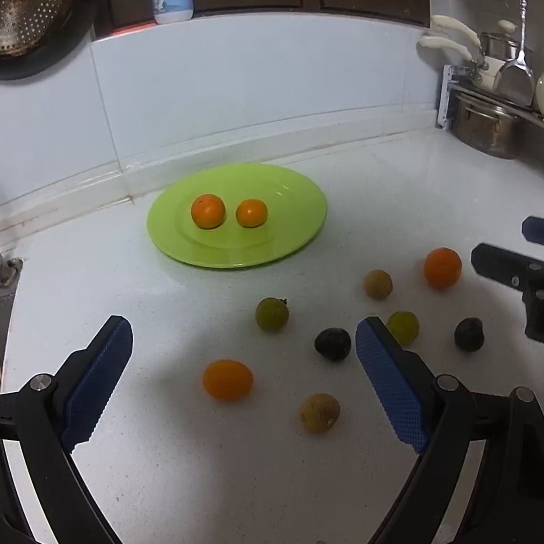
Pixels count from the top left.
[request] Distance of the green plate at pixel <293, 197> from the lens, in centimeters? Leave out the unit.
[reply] 39.4
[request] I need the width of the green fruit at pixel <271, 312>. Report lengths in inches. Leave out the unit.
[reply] 1.1
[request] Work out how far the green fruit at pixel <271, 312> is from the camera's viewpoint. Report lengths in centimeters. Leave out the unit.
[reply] 24.2
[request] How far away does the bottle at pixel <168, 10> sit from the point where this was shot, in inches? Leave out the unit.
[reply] 13.3
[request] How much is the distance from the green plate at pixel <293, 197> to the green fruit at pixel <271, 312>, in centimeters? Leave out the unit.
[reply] 19.4
